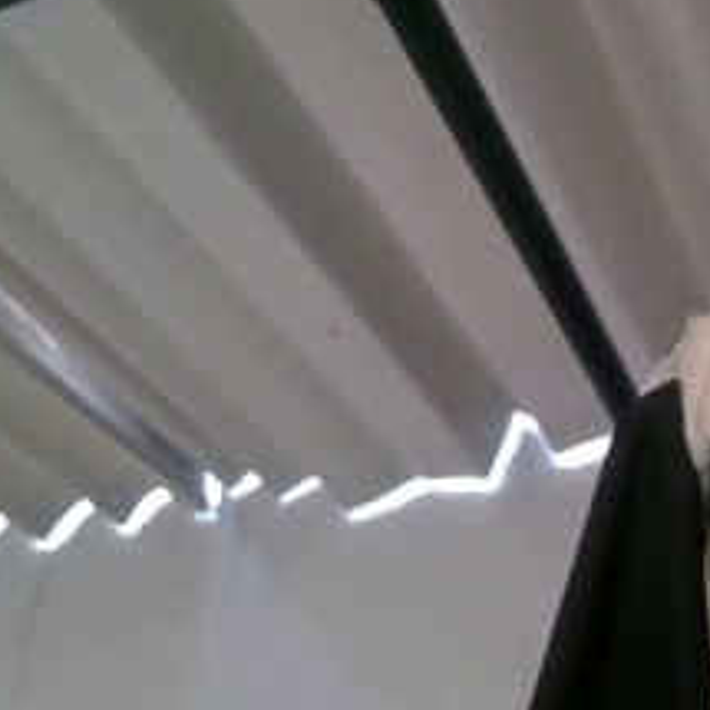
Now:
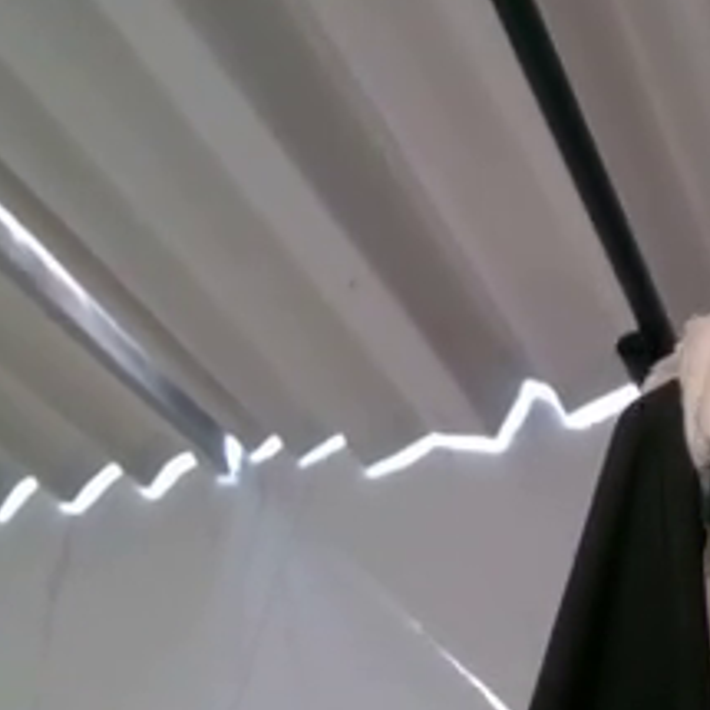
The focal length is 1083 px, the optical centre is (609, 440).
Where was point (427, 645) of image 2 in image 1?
[414, 705]
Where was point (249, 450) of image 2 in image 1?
[227, 486]
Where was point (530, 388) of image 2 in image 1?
[518, 421]
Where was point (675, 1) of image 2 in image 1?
[673, 39]
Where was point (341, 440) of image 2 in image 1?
[321, 483]
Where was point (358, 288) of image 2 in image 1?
[336, 332]
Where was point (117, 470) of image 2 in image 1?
[89, 507]
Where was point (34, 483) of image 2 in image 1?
[3, 521]
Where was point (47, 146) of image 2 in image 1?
out of view
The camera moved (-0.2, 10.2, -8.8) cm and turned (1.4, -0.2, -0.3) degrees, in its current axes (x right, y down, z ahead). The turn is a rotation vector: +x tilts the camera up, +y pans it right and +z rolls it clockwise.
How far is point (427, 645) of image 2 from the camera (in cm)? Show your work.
Same point in image 1: (414, 705)
Lens distortion: small
With the camera's turn undone = (414, 705) rotated by (-1.4, 0.2, 0.3) degrees = (415, 732)
Disparity in y = 732 - 645 = 87 px
Pixels from centre = 732 - 440 = 292 px
Depth = (focal length * move down - pixels from centre * move ahead) / disparity = (1083 * 10.2 - 292 * (-8.8)) / 87 = (11046.6 - (-2569.6)) / 87 = 13616.2 / 87 = 156.5 cm
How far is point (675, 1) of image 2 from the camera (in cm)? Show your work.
Same point in image 1: (673, 39)
Lens distortion: small
With the camera's turn undone = (673, 39) rotated by (-1.4, 0.2, 0.3) degrees = (678, 69)
Disparity in y = 69 - 1 = 68 px
Pixels from centre = 69 - 440 = -371 px
Depth = (focal length * move down - pixels from centre * move ahead) / disparity = (1083 * 10.2 - (-371) * (-8.8)) / 68 = (11046.6 - 3264.8) / 68 = 7781.8 / 68 = 114.4 cm
